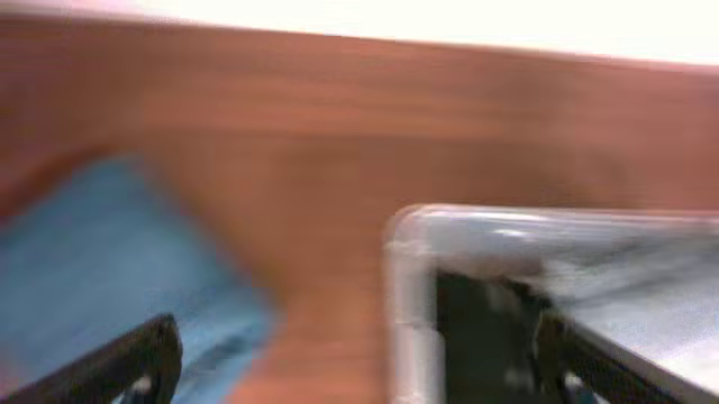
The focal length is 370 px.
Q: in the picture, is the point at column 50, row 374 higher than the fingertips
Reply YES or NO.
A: NO
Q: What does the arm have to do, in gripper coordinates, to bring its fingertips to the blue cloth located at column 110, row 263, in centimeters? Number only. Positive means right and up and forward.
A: (-22.6, -12.1, 19.8)
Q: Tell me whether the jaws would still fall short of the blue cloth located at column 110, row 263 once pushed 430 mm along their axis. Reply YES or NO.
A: NO
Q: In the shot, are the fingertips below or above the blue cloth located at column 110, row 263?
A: below
